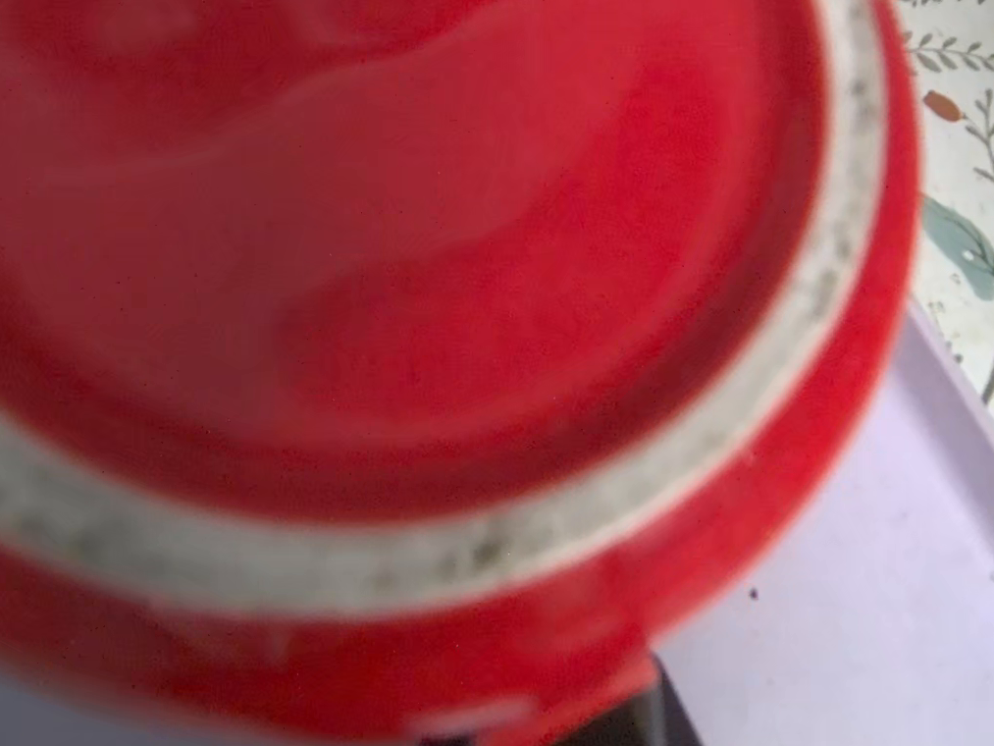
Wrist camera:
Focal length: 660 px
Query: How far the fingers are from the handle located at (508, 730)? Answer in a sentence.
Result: It measures 3.0 cm.
